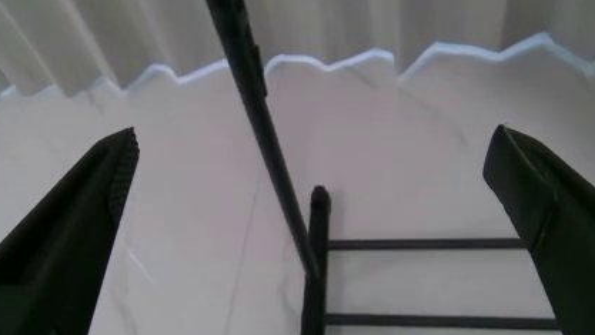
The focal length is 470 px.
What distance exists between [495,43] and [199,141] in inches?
29.67

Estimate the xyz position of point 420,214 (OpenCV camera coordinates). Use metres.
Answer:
(0.232, 0.090, 0.899)

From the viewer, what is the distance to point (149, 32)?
121.4 cm

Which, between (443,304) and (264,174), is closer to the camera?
(443,304)

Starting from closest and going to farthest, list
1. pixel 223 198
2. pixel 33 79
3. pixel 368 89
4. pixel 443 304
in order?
1. pixel 443 304
2. pixel 223 198
3. pixel 368 89
4. pixel 33 79

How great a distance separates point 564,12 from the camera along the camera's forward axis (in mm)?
1062

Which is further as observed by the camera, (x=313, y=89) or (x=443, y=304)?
(x=313, y=89)

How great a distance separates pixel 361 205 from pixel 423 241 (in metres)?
0.14

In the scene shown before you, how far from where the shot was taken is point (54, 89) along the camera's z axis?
1.36 metres

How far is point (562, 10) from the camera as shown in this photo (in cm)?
106.3

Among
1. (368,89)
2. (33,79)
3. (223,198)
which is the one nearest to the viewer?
(223,198)

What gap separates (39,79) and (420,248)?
1.18 meters

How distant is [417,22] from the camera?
111.1 cm

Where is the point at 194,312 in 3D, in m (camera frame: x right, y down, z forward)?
(-0.188, 0.266, 0.843)

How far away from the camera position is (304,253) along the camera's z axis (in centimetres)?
73.7

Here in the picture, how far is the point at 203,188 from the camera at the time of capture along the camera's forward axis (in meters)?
1.03

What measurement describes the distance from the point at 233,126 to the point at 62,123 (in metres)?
0.52

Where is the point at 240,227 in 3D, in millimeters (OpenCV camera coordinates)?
(-117, 122, 943)

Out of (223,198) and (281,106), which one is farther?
(281,106)

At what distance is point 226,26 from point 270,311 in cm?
55.1

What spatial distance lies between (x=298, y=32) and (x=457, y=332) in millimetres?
786

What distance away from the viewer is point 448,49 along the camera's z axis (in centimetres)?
117.0

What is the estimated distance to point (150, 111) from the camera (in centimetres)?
122.3
